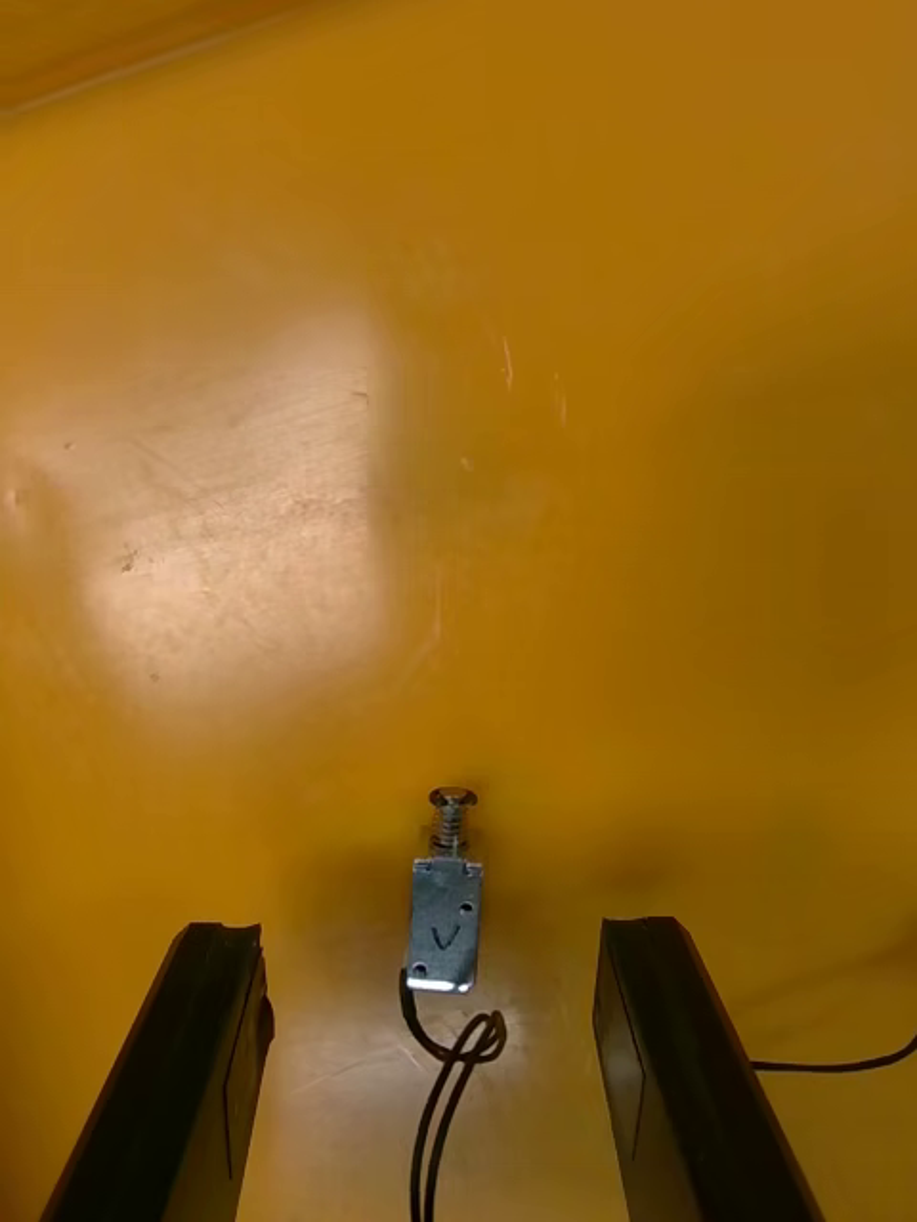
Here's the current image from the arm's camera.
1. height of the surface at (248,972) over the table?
3 cm
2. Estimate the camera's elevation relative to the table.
11 cm
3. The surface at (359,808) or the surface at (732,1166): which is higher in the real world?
the surface at (732,1166)
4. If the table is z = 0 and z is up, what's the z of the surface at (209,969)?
3 cm
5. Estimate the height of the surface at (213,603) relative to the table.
0 cm
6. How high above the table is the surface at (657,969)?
3 cm
